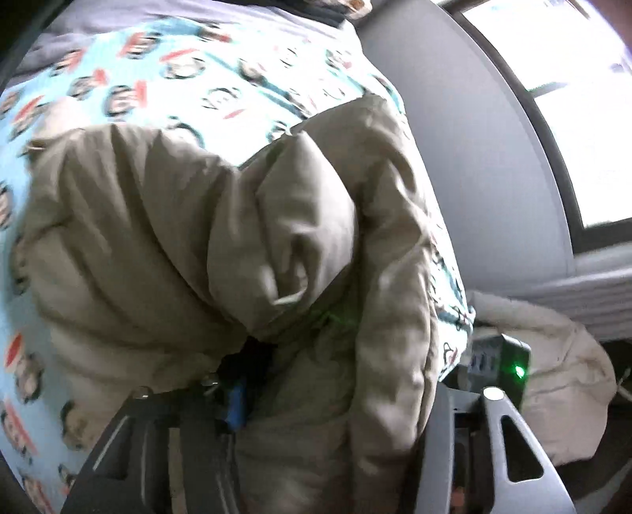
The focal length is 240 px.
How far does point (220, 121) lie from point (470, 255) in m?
1.002

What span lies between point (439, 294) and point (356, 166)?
0.436 m

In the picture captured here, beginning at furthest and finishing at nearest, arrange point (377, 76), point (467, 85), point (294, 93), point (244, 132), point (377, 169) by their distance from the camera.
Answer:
point (467, 85), point (377, 76), point (294, 93), point (244, 132), point (377, 169)

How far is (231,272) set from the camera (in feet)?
0.242

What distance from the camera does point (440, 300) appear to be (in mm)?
439

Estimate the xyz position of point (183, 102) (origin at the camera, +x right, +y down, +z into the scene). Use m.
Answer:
(-0.185, -0.231, 0.238)

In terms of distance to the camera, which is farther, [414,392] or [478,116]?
[478,116]

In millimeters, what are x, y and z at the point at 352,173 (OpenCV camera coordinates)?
(13, -36, 87)

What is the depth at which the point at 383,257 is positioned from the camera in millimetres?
79

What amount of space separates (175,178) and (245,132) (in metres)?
0.270

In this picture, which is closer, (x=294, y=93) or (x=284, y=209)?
(x=284, y=209)

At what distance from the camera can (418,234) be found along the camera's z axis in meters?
0.079

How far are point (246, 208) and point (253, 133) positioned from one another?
11.35 inches

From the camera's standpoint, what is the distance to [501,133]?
0.641 metres

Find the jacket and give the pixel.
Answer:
[197, 218]

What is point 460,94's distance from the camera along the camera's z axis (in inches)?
26.78

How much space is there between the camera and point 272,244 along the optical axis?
0.073 meters

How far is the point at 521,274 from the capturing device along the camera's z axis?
28.72 inches
